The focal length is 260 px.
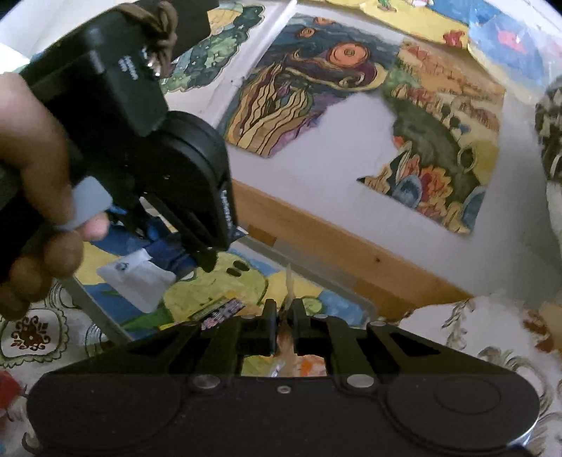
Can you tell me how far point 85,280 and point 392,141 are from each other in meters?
0.50

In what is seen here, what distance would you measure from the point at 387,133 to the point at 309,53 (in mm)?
236

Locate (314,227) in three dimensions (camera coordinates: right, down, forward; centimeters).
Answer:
(4.5, -2.2, 38.7)

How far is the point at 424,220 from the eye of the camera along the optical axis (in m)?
0.41

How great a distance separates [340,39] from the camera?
0.42m

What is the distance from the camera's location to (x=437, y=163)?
1.323 ft

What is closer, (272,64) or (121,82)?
(121,82)

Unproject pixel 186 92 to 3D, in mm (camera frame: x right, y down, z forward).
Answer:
(-221, -337, 496)

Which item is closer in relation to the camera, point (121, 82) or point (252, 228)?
point (121, 82)

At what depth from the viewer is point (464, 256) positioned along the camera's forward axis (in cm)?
39.9

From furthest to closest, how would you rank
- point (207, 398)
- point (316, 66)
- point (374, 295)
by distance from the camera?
point (316, 66), point (374, 295), point (207, 398)

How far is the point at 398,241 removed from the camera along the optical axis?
1.396 feet

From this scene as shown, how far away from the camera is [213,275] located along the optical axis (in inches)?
12.31

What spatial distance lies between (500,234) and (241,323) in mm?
521

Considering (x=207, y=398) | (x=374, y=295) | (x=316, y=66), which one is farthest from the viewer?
(x=316, y=66)

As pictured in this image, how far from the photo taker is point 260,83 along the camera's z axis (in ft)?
1.51

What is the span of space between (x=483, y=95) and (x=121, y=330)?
0.68 m

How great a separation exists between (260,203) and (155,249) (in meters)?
0.25

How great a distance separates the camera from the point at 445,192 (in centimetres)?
40.4

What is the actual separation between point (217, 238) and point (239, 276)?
19.6cm

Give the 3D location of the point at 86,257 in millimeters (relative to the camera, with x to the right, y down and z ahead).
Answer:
(-214, 17, 224)

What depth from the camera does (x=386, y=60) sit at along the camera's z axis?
16.10 inches

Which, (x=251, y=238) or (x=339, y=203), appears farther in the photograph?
(x=339, y=203)
